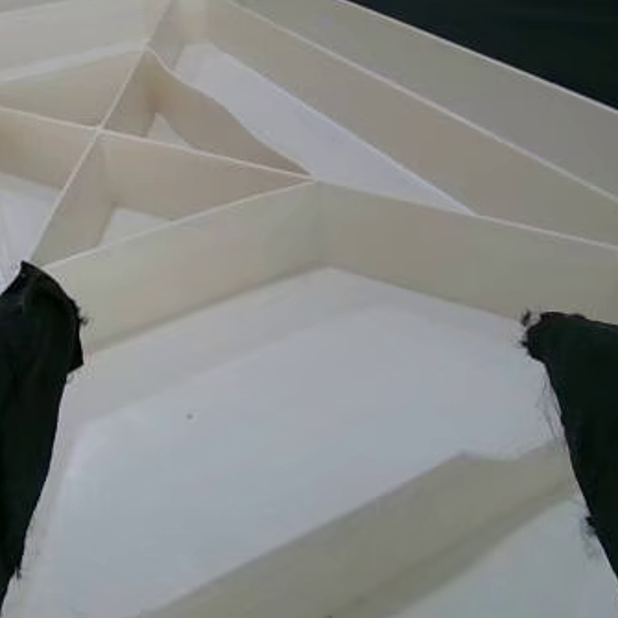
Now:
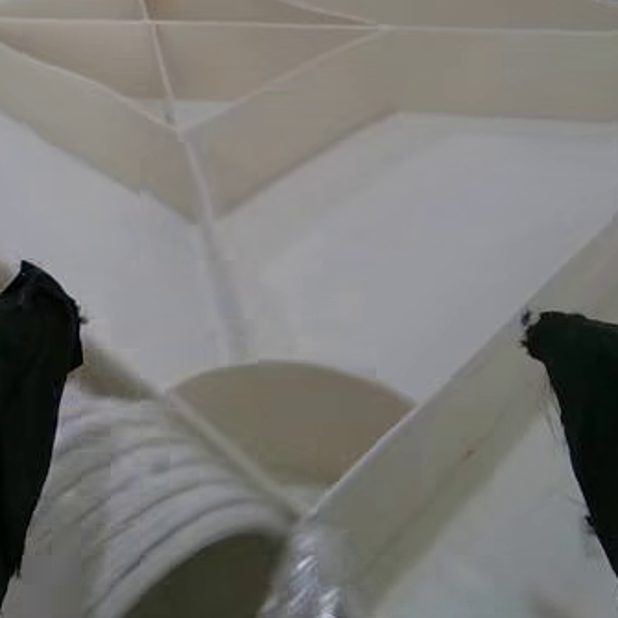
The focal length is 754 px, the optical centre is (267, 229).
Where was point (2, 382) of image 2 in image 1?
on the gripper
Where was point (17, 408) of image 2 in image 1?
on the gripper
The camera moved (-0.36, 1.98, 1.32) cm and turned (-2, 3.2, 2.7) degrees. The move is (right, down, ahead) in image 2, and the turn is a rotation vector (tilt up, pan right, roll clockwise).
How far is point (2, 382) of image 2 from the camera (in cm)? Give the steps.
In image 1: it moves with the camera, so can't triangulate
Depth by eye ≈ 7.8 cm
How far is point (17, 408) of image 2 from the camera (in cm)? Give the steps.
In image 1: it moves with the camera, so can't triangulate
Depth by eye ≈ 8.2 cm
